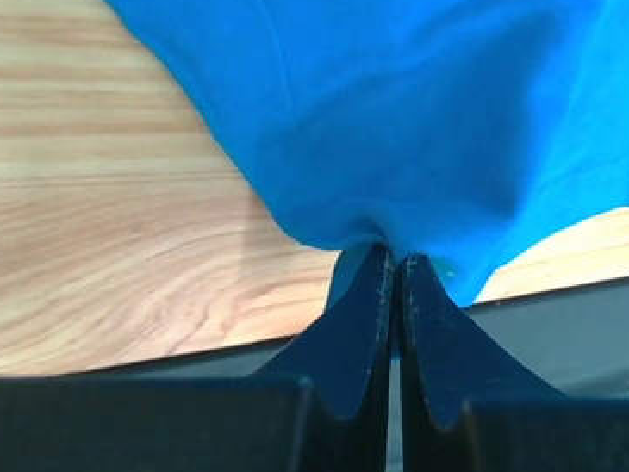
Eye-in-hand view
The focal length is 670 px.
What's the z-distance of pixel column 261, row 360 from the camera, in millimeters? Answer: 195 millimeters
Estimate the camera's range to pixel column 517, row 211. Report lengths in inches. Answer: 7 inches
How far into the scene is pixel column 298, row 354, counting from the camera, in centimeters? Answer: 9 centimeters
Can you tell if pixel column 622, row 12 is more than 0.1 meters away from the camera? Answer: Yes
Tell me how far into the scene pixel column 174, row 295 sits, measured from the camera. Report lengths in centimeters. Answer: 17 centimeters
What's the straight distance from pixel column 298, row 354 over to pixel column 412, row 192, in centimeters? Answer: 9 centimeters
